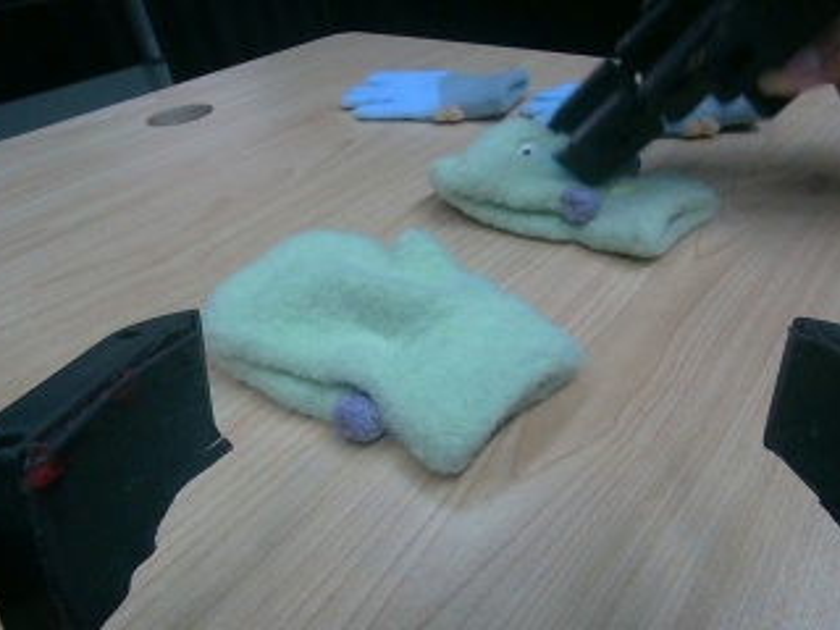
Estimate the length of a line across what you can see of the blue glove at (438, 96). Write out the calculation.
Real size ≈ 12.8 cm
Edges: (345, 98), (523, 95)
Size in pixels = sqrt((523 - 345)^2 + (98 - 95)^2) = 178 px
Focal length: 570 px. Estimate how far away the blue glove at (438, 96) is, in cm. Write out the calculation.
Distance = focal length * real size / size in pixels = 570 * 12.8 / 178 = 41.0 cm
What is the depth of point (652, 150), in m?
0.308
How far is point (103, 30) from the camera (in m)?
1.425
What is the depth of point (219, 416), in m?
0.179
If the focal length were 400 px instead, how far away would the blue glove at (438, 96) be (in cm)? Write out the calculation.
Distance = focal length * real size / size in pixels = 400 * 12.8 / 178 = 28.8 cm
